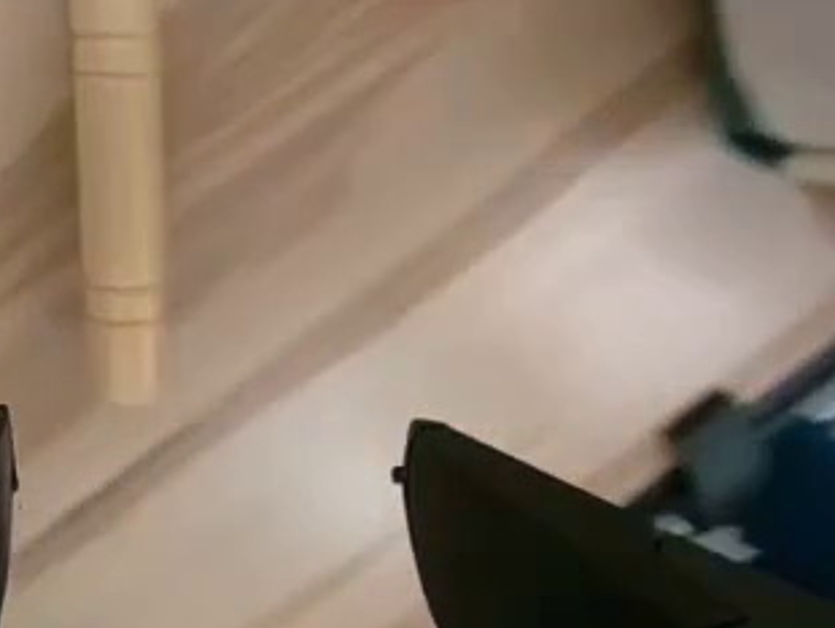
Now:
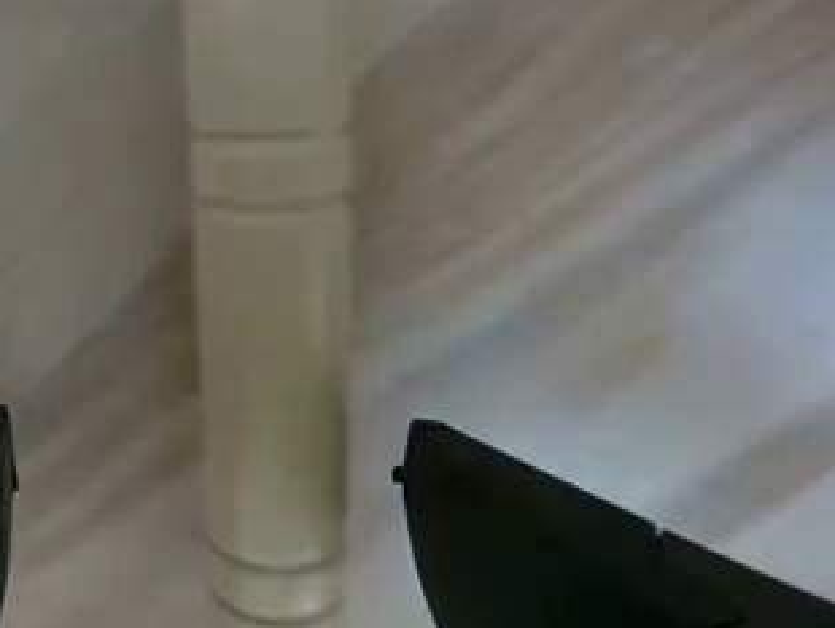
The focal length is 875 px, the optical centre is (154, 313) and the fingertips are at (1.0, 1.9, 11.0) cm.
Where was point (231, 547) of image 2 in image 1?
[95, 290]
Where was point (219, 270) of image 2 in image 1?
[89, 117]
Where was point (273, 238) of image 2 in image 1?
[125, 94]
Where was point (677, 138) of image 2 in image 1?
[344, 61]
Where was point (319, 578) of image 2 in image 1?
[154, 297]
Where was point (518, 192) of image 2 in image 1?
[257, 89]
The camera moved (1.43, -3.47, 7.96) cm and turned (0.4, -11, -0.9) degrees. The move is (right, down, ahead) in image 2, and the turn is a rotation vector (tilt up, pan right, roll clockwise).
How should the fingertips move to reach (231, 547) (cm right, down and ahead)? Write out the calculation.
Match in image 1: (95, 290)
Lens distortion: small
With the camera's turn undone = (95, 290) rotated by (-0.4, 11, 0.9) degrees = (264, 296)
Parallax in y = 296 − 547 = -251 px
Pixels from centre = 296 − 313 = -17 px
Depth = (focal length × move down − pixels from centre × move ahead) / parallax = (875 × (-3.47) − (-17) × 7.96) / (-251) = (-3036.25 − (-135.32)) / (-251) = -2900.93 / (-251) = 11.6 cm
Right of the camera = (x − centre x) × depth / focal length = (231 − 154) × 11.6 / 875 = 1.0 cm
Down from the camera = (y − centre y) × depth / focal length = (547 − 313) × 11.6 / 875 = 3.1 cm
Offset = (right, down, depth) − fingertips = (1.0, 3.1, 11.6) − (1.0, 1.9, 11.0) = (0.0, 1.2, 0.6) cm
Would closing now pinch that exact spot? maybe
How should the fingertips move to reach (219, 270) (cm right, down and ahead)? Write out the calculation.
Match in image 1: (89, 117)
Lens distortion: small
With the camera's turn undone = (89, 117) rotated by (-0.4, 11, 0.9) degrees = (261, 123)
Parallax in y = 123 − 270 = -147 px
Pixels from centre = 123 − 313 = -190 px
Depth = (focal length × move down − pixels from centre × move ahead) / parallax = (875 × (-3.47) − (-190) × 7.96) / (-147) = (-3036.25 − (-1512.4)) / (-147) = -1523.85 / (-147) = 10.4 cm
Right of the camera = (x − centre x) × depth / focal length = (219 − 154) × 10.4 / 875 = 0.8 cm
Down from the camera = (y − centre y) × depth / focal length = (270 − 313) × 10.4 / 875 = -0.5 cm
Offset = (right, down, depth) − fingertips = (0.8, -0.5, 10.4) − (1.0, 1.9, 11.0) = (-0.2, -2.4, -0.6) cm
Would closing now pinch that exact spot? no
